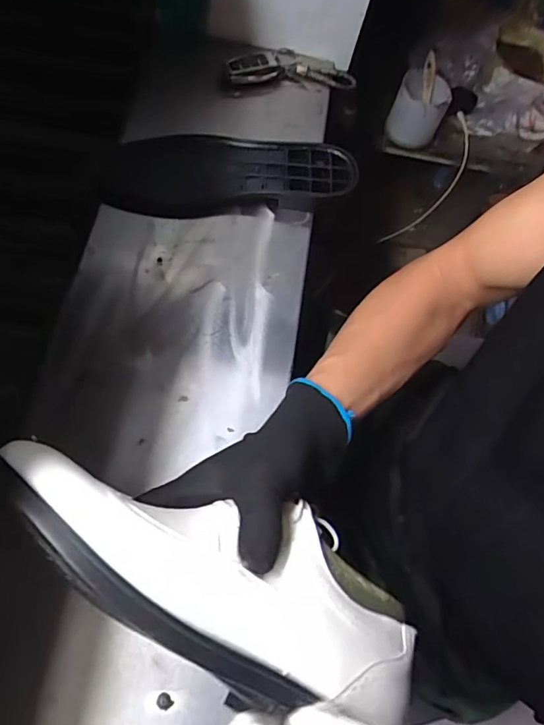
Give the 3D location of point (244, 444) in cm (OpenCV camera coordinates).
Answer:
(-2.1, 6.1, 38.3)

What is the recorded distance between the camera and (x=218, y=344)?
0.51m

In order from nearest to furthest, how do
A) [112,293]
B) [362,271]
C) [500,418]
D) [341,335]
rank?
[500,418] → [341,335] → [112,293] → [362,271]

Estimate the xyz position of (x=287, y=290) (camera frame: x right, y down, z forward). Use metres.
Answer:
(0.016, -0.076, 0.542)

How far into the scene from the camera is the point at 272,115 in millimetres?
629

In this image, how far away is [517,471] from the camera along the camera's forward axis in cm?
35.2

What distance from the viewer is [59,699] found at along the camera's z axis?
396mm

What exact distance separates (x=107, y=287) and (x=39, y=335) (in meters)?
0.09

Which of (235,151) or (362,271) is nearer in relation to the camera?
(235,151)

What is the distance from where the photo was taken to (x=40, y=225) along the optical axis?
567 millimetres

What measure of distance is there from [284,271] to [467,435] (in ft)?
0.82

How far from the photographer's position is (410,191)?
132.4 centimetres

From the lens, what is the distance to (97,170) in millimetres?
565

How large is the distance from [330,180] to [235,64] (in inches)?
7.91

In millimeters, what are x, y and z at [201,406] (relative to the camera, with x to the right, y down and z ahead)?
(-67, 41, 486)

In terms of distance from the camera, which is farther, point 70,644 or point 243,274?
point 243,274

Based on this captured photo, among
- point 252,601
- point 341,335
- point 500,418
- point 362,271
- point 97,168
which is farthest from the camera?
point 362,271

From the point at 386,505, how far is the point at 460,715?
0.642 feet

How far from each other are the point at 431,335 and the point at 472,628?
9.10 inches

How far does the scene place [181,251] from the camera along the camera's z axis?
53.6 centimetres

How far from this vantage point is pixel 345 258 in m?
1.09

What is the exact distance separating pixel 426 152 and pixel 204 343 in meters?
0.67

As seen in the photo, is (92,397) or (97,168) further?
(97,168)
